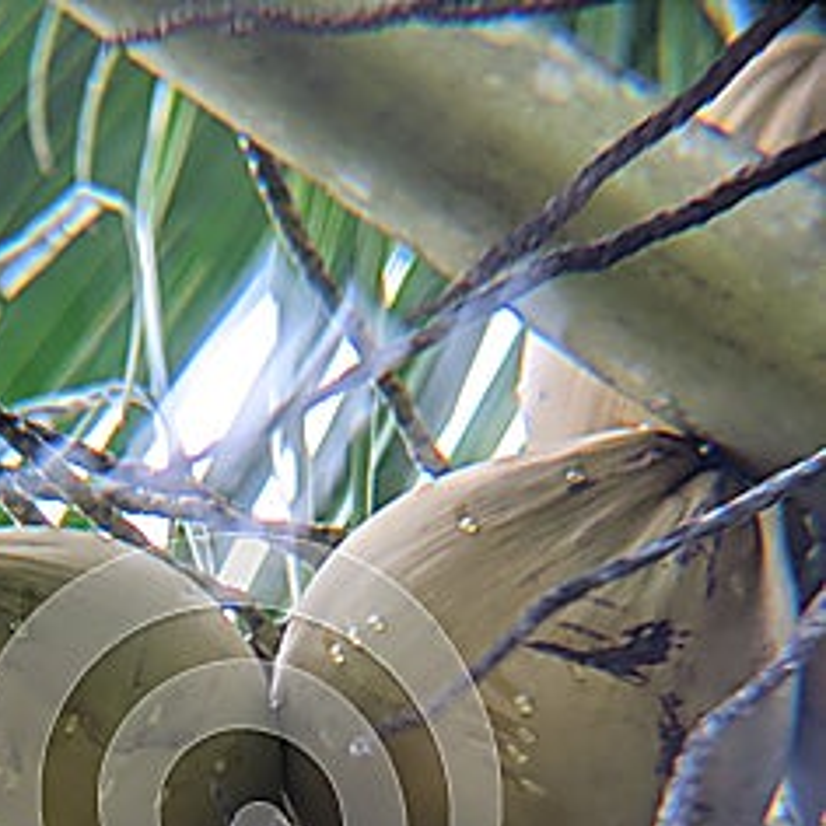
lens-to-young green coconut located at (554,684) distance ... 44.8 inches.
